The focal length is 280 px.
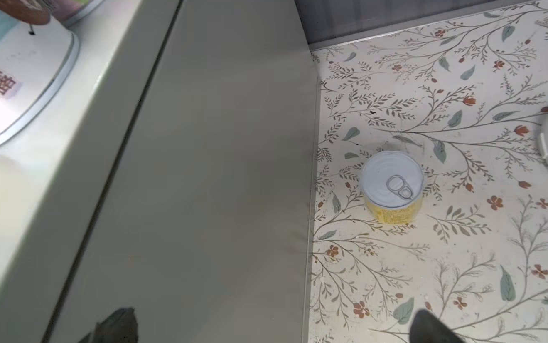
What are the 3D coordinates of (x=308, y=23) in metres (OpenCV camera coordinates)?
(0.073, -0.294, 0.589)

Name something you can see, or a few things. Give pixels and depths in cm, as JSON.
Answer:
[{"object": "yellow can", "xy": [392, 190], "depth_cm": 34.4}]

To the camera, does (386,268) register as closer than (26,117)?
No

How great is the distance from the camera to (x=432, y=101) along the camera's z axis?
0.440 meters

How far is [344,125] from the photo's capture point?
48.1cm

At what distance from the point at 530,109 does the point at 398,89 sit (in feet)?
0.573

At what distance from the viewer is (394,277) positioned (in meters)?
0.356

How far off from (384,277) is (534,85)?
1.086 feet

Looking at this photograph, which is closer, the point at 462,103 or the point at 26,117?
the point at 26,117

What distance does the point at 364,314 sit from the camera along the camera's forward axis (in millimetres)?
351

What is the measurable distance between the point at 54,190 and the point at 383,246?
367 mm

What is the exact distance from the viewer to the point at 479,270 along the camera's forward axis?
32.8 centimetres

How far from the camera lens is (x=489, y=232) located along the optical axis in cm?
33.9

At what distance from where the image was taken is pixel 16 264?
0.285 ft

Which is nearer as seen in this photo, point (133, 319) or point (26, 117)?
point (133, 319)

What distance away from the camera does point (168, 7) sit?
155 mm

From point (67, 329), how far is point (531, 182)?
462mm

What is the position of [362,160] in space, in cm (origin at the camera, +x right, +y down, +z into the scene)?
(13.8, -1.6, 44.0)
